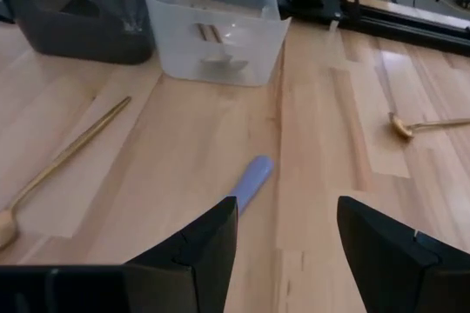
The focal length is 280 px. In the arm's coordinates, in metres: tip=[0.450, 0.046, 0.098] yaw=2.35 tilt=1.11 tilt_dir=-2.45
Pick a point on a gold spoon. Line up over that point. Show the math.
Gold spoon: pixel (3, 235)
Where the gripper would land: (252, 291)
Error right in the image ~ -0.163 m
Error up in the image ~ 0.024 m
Image right, in the arm's axes = (cos(yaw), sin(yaw)) = (cos(2.35), sin(2.35)) = (-0.703, 0.711)
Image up, in the arm's axes = (-sin(yaw), cos(yaw)) = (-0.711, -0.703)
Move = error right * image right + error up * image up = -0.163 * (-0.703, 0.711) + 0.024 * (-0.711, -0.703) = (0.098, -0.133) m
New position = tip + move = (0.450, 0.046) + (0.098, -0.133) = (0.548, -0.087) m
Distance to move = sqrt(0.098**2 + (-0.133)**2) = 0.165 m
Lined up before moving (within 0.02 m)? 0.165 >= 0.02, so no
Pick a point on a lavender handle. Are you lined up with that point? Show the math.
Lavender handle: pixel (260, 166)
Where the gripper would land: (252, 291)
Error right in the image ~ 0.002 m
Error up in the image ~ 0.102 m
Image right, in the arm's axes = (cos(yaw), sin(yaw)) = (cos(2.35), sin(2.35)) = (-0.703, 0.711)
Image up, in the arm's axes = (-sin(yaw), cos(yaw)) = (-0.711, -0.703)
Move = error right * image right + error up * image up = 0.002 * (-0.703, 0.711) + 0.102 * (-0.711, -0.703) = (-0.074, -0.070) m
New position = tip + move = (0.450, 0.046) + (-0.074, -0.070) = (0.376, -0.024) m
Distance to move = sqrt((-0.074)**2 + (-0.070)**2) = 0.102 m
Lined up (within 0.02 m)? 0.102 >= 0.02, so no
